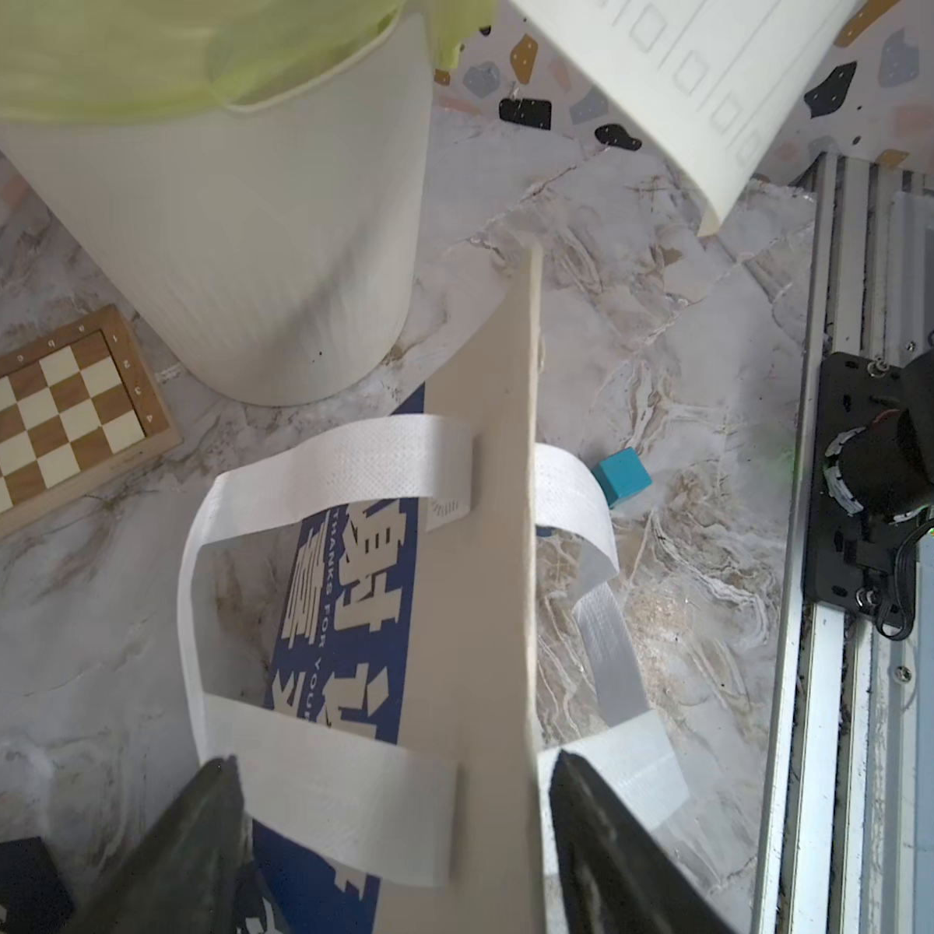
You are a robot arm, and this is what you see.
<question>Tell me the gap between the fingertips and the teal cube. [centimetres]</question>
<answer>32.9</answer>
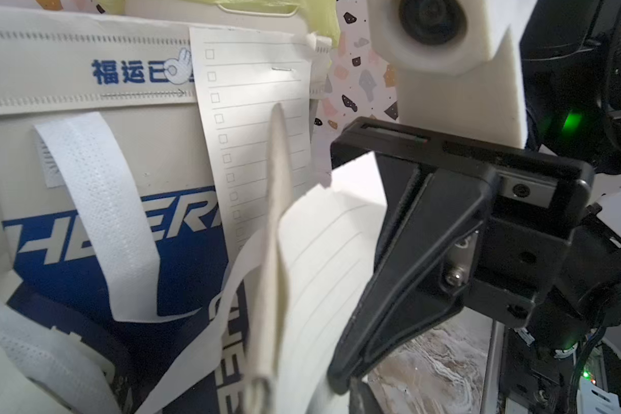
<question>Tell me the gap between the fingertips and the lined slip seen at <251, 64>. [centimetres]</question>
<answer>15.1</answer>
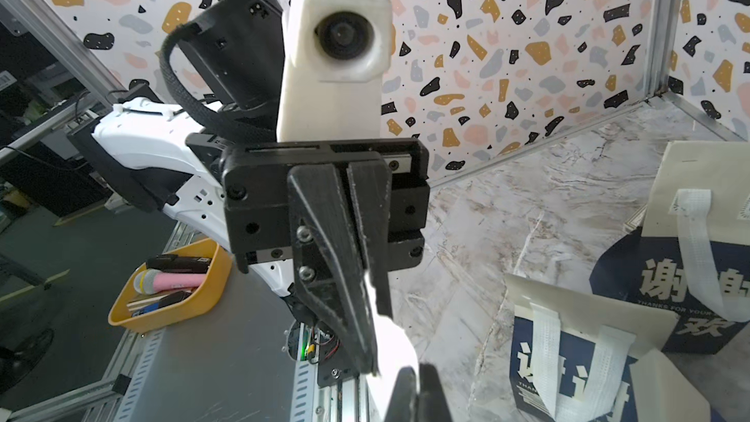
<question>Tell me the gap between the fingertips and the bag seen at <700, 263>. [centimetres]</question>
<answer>37.1</answer>
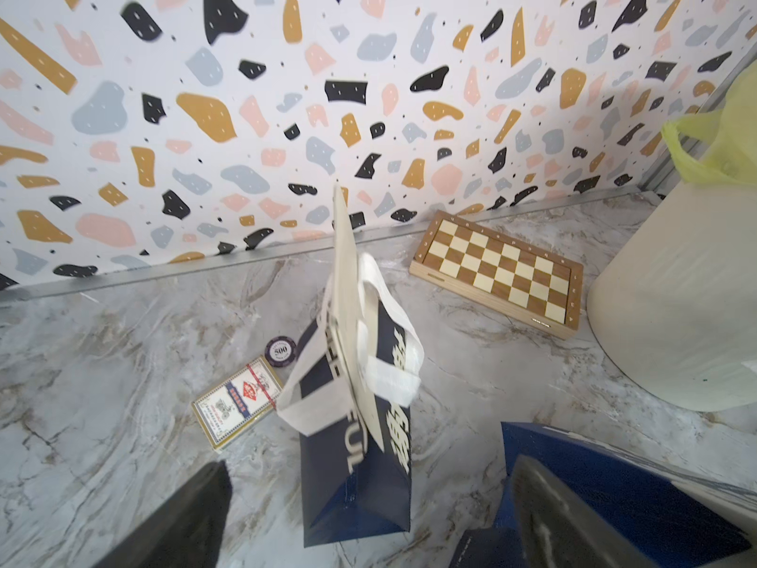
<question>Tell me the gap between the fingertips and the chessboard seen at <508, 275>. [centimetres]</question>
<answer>41.5</answer>
